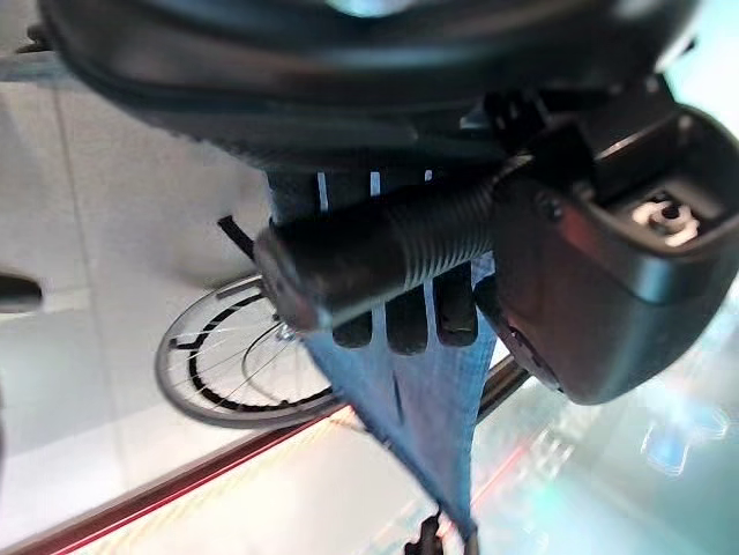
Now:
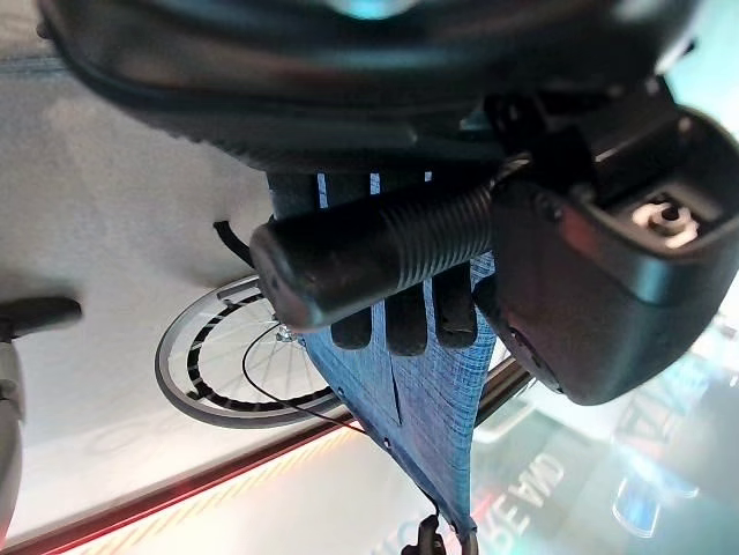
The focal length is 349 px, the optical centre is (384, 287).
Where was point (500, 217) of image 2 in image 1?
on the gripper
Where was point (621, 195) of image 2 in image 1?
on the gripper
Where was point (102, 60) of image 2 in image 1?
on the gripper
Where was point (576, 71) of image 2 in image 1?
on the gripper
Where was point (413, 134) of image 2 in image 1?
on the gripper
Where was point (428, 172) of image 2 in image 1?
on the gripper
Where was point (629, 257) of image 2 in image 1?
on the gripper
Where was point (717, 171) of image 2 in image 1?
on the gripper
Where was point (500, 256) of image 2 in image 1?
on the gripper
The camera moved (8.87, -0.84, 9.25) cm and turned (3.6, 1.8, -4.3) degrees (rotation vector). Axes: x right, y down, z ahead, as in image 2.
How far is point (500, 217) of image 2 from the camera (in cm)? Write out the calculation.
Same point in image 1: it moves with the camera, so can't triangulate
Depth: about 7.0 cm
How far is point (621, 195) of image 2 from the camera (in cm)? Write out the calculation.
Same point in image 1: it moves with the camera, so can't triangulate
Depth: about 5.4 cm
